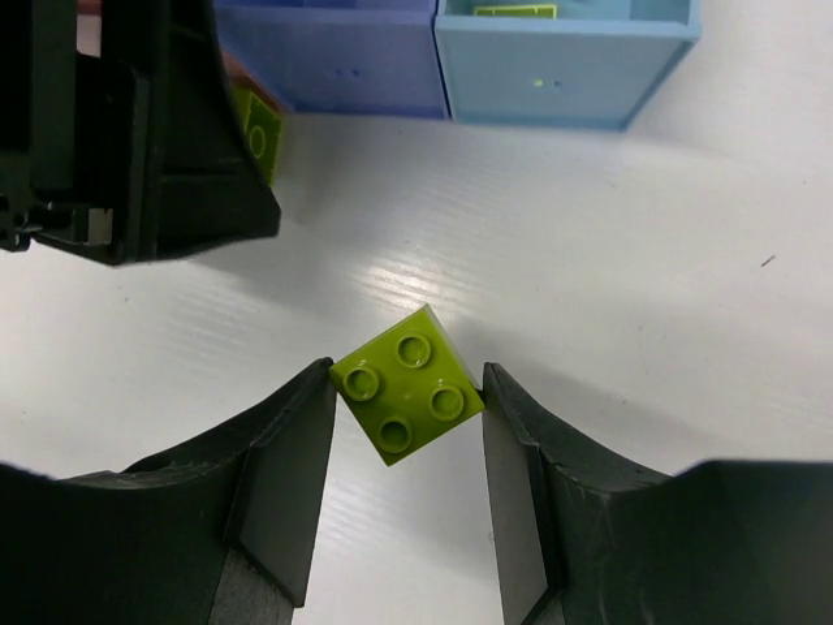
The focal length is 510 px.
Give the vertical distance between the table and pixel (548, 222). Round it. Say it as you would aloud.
Zero centimetres.

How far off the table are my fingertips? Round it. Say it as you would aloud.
Seven centimetres.

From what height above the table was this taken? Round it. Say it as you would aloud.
Twenty-two centimetres.

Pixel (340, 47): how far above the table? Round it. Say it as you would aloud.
Six centimetres.

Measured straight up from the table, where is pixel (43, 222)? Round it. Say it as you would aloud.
Eleven centimetres.

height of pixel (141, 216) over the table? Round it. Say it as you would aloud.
Ten centimetres.

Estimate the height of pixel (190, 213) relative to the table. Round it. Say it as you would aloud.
Eight centimetres.

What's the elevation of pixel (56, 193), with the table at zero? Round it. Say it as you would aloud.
Eleven centimetres.

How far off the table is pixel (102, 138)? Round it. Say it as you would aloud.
Eleven centimetres.

